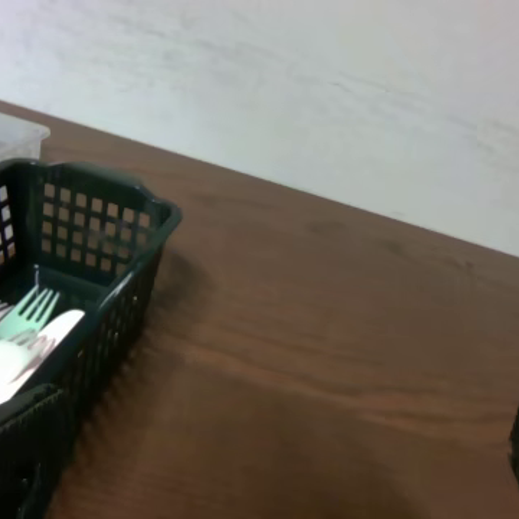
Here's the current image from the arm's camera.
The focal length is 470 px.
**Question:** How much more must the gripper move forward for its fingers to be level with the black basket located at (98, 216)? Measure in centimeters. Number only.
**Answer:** 24.4

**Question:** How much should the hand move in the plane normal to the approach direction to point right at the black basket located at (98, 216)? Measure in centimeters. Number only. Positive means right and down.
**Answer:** (-13.8, 4.1)

